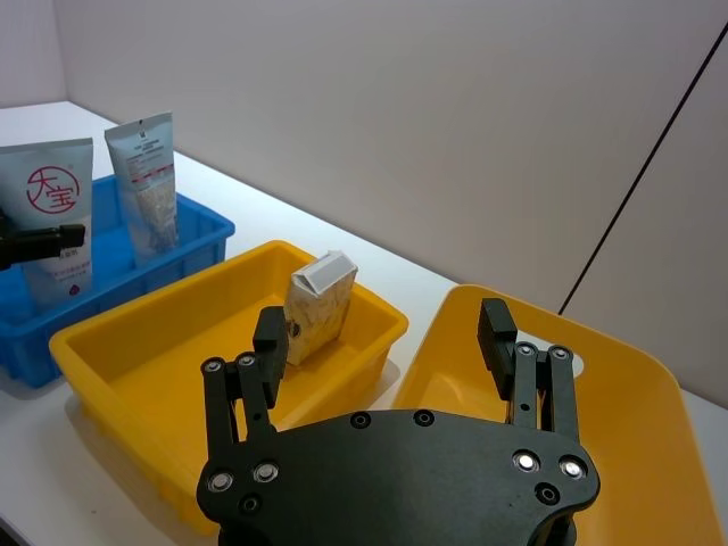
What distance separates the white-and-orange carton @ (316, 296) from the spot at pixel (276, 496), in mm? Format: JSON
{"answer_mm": 272}
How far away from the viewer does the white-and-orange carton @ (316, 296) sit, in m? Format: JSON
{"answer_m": 0.375}
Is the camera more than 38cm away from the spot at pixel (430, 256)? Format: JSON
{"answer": true}
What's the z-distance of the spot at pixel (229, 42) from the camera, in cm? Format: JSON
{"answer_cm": 63.4}
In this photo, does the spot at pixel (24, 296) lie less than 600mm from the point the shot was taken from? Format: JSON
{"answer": true}
